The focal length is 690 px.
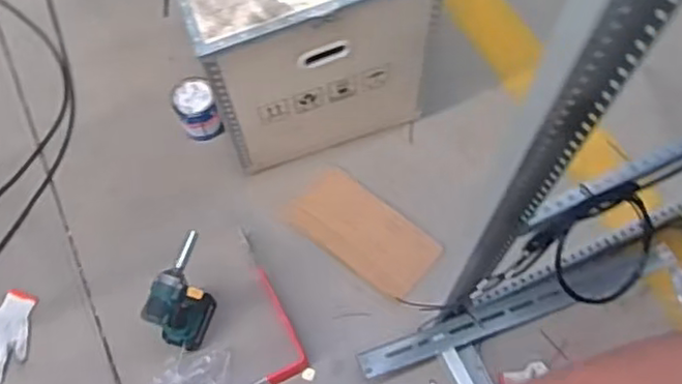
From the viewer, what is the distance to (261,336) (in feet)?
5.132

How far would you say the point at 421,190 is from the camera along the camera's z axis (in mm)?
1698

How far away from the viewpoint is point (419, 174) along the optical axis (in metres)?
1.725

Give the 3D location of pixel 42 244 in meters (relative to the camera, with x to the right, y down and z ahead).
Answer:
(-0.731, 0.130, 1.651)

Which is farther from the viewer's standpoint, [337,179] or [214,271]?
[337,179]

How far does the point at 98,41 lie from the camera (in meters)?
1.878

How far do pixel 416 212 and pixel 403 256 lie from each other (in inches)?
4.57

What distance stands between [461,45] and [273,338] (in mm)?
939

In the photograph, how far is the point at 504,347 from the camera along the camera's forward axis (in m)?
1.561

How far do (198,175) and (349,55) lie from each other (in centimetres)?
58.5

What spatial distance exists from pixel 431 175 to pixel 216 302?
0.602 m

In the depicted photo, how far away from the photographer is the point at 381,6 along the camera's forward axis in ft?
4.195

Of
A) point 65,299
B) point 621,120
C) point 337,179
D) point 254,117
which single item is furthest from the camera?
point 621,120

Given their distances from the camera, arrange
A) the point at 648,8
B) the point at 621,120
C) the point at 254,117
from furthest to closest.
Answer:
the point at 621,120 → the point at 254,117 → the point at 648,8

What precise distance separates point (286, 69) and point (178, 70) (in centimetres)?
61.1

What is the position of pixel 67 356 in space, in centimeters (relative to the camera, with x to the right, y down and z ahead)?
(-62.4, 37.6, 154.5)

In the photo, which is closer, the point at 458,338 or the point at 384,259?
the point at 458,338

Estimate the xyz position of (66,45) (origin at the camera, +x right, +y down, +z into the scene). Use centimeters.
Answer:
(-76.9, -41.2, 188.3)

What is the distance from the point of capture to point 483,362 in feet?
5.028

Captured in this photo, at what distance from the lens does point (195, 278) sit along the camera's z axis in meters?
1.557

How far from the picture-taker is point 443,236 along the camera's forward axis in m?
1.626

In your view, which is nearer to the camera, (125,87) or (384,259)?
(384,259)

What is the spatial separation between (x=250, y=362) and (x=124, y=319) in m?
0.321
